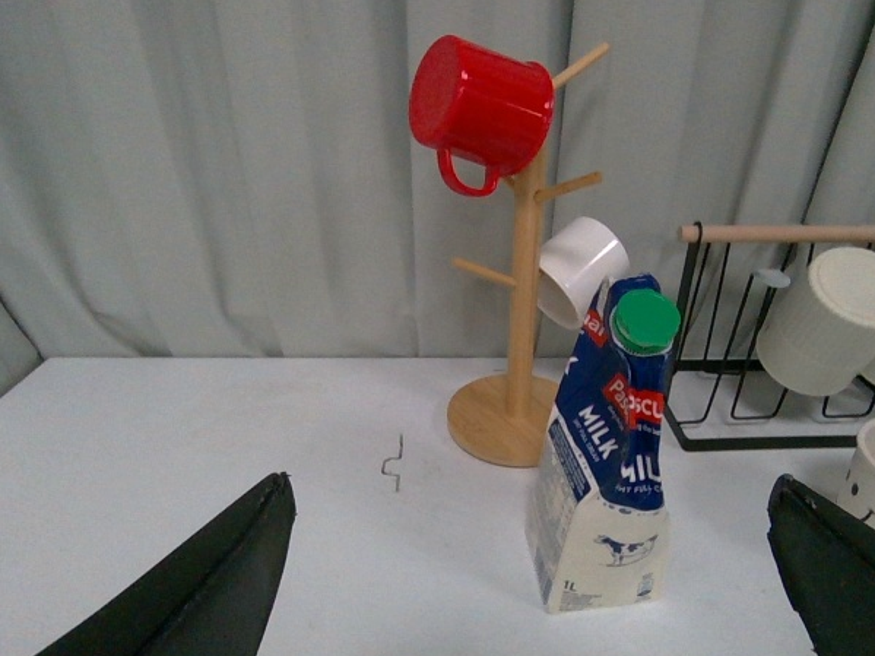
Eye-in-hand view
How far must I push the gripper forward so the fingertips line up with the cup at (482, 105)? Use a full sentence.
Along where the gripper points, the separation between its tips and the cup at (482, 105) is 0.296 m.
In image space from the wrist cam, does the gripper go up or down toward the cup at (482, 105)? Use a full sentence.
Aiming the end effector at the cup at (482, 105) requires, in the camera image, a move up.
